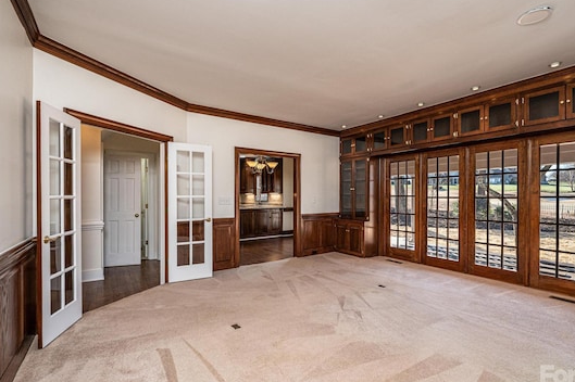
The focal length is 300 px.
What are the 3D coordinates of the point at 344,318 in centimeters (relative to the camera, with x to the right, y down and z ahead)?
(61, 136, 313)

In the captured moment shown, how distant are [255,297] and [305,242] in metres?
2.70

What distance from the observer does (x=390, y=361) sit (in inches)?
90.5

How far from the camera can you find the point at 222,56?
11.0 ft

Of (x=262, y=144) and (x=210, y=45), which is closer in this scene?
(x=210, y=45)

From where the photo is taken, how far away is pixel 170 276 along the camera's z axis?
4.59 m

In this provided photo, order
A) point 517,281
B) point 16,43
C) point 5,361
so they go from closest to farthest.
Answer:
point 5,361
point 16,43
point 517,281

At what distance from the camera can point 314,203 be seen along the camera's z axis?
21.7 ft

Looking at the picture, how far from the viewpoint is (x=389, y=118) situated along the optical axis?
5.69 meters

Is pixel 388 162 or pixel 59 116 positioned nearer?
pixel 59 116

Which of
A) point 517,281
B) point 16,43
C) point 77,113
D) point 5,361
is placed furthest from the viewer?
point 517,281

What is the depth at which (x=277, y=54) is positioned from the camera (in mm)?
3252

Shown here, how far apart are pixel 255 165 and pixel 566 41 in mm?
7522

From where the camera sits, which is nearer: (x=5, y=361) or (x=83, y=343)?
(x=5, y=361)

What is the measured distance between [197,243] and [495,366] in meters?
4.09

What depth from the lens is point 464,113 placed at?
4.54 m

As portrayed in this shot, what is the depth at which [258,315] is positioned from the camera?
3296 mm

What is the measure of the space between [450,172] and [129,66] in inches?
194

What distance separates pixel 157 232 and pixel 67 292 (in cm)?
311

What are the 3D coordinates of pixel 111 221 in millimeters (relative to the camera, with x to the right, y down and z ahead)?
(-3213, 578, 5718)

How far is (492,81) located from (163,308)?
5.01 metres

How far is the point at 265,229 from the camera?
9.38 meters

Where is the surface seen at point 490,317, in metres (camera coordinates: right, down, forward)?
(2.17, 1.35, 3.06)
